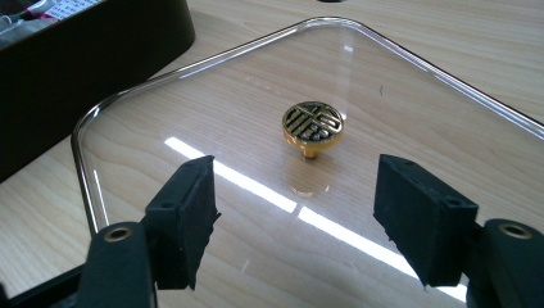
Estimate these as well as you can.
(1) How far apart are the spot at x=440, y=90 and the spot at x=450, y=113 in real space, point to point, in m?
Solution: Roughly 0.024 m in a straight line.
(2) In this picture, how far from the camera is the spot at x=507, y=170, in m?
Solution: Estimated at 0.158 m.
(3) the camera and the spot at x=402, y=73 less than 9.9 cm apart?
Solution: No.
